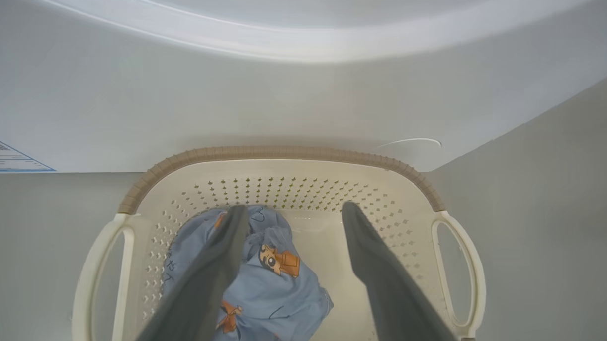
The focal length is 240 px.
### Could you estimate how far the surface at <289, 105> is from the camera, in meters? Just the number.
0.203

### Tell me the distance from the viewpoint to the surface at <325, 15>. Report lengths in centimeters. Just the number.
15.0

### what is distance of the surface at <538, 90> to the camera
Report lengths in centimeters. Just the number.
21.3

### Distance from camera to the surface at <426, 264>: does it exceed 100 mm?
yep

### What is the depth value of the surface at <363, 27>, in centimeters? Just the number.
15.7

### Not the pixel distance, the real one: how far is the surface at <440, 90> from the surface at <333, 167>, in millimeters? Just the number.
116

